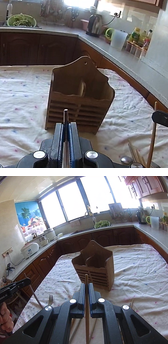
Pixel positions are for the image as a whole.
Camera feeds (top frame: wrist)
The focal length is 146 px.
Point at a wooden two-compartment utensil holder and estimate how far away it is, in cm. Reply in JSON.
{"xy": [79, 97], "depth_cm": 31.1}
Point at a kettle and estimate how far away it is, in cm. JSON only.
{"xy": [94, 25], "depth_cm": 136.6}
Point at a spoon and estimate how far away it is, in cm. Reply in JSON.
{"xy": [126, 160], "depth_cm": 31.0}
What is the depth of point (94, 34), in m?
1.413
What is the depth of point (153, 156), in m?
0.331
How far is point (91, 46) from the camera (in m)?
1.124
